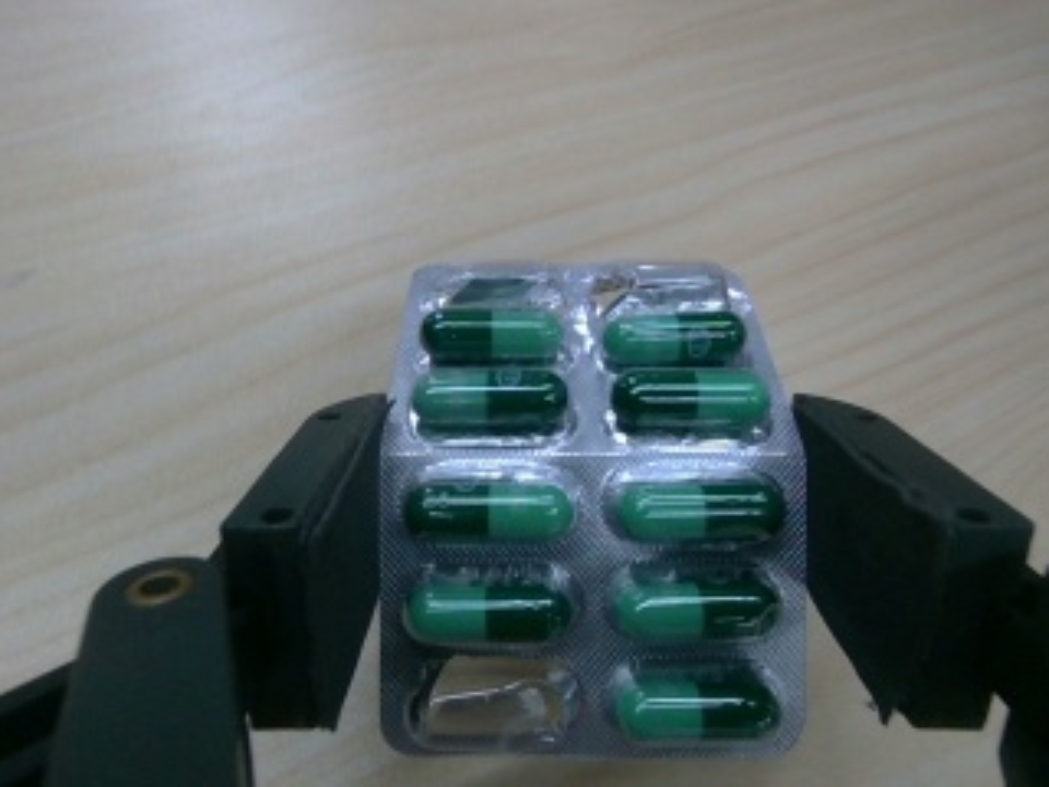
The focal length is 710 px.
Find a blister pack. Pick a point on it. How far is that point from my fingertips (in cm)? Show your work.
Where the fingertips would meet: at (592, 441), depth ≈ 11.4 cm
Blister pack: at (594, 467), depth ≈ 8.5 cm
Ahead = object depth - fingertip depth = 8.5 - 11.4 = -2.9 cm
Right of the fingertips ≈ -0.2 cm
Down from the fingertips ≈ 0.1 cm
Straight-line distance = √(ahead² + right² + down²) = √((-2.9)² + (-0.2)² + 0.1²) = 2.9 cm
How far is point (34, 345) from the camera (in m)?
0.149
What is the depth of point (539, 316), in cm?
9.6
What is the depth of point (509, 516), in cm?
8.2
